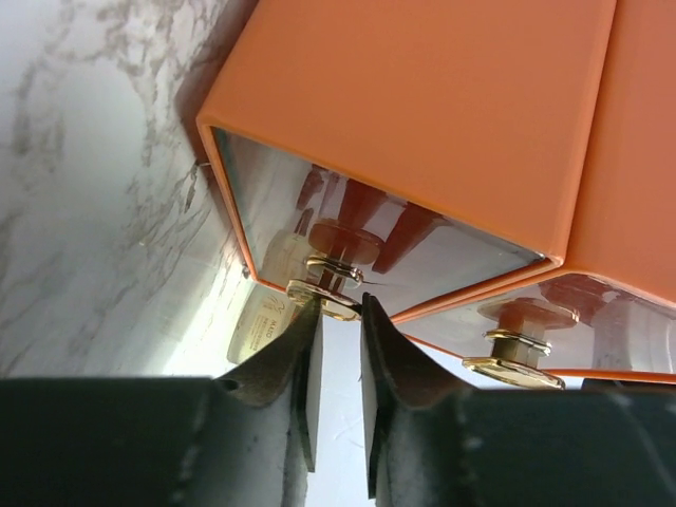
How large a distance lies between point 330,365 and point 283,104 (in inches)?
30.18

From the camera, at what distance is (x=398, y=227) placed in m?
0.092

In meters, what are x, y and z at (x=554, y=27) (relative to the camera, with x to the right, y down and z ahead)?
(0.043, -0.047, 0.084)

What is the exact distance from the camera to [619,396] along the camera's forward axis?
0.034 metres

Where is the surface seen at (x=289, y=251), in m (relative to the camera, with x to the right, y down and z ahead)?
(-0.019, -0.001, 0.149)

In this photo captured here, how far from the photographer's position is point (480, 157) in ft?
0.251

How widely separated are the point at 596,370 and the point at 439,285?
3.06 inches

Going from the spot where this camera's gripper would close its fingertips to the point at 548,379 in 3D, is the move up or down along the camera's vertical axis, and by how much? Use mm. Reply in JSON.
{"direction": "down", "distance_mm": 26}

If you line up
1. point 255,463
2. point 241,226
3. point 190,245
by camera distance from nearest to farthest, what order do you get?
point 255,463 < point 190,245 < point 241,226

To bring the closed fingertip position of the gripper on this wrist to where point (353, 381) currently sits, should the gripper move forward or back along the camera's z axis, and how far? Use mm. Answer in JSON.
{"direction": "forward", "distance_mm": 652}

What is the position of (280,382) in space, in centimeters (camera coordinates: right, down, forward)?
(-1.2, 2.3, 7.6)

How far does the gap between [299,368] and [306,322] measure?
32mm

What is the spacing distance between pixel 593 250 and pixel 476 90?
3.7 centimetres

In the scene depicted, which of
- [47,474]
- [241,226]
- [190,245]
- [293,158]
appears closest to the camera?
[47,474]

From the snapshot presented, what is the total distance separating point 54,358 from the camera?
0.216 feet

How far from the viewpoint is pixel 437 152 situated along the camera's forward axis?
0.076 metres

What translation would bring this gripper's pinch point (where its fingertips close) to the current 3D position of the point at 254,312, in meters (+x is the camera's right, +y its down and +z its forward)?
(-0.056, 0.018, 0.118)

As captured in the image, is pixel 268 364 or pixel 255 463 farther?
pixel 268 364

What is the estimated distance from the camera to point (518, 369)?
0.480 ft

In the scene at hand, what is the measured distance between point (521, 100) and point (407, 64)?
2.3 cm

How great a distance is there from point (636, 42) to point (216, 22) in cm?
8.7

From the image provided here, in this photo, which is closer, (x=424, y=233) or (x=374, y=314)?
(x=424, y=233)

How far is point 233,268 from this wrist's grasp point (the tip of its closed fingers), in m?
0.060

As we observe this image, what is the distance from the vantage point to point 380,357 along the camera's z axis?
93mm

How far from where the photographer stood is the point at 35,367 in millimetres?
61

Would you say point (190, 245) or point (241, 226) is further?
point (241, 226)

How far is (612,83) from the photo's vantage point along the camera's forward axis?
0.085m
